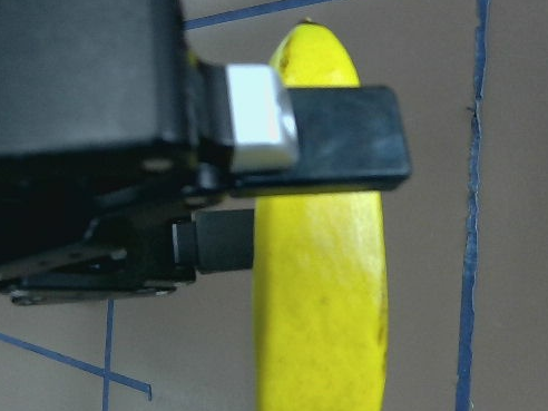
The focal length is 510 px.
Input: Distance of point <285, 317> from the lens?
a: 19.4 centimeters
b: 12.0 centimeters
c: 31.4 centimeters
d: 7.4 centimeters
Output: b
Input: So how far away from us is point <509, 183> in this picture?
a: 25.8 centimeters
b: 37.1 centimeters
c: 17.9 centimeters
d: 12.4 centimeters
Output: b
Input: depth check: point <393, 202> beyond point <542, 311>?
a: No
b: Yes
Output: b
